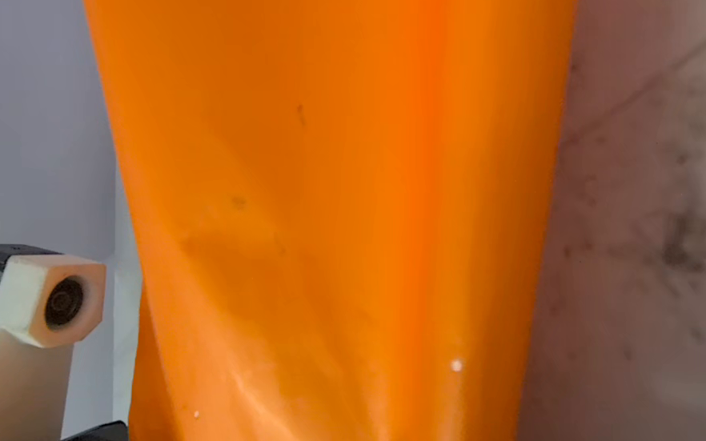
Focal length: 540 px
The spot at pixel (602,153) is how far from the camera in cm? 7.4 centimeters
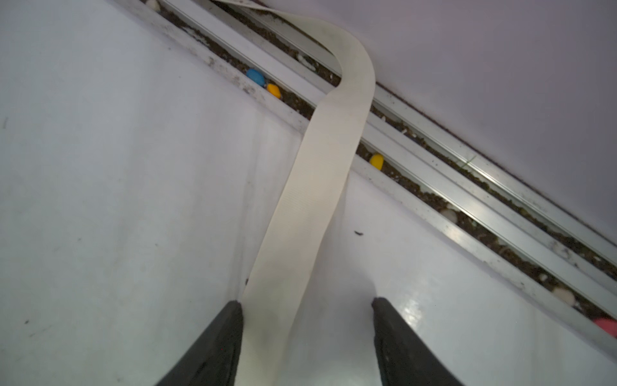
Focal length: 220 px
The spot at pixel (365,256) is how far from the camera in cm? 10.0 centimeters
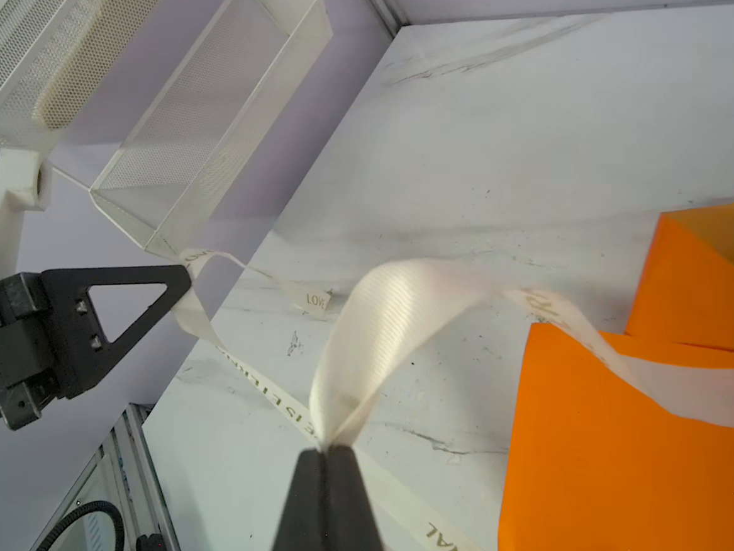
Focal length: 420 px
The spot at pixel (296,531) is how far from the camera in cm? 7.3 centimeters
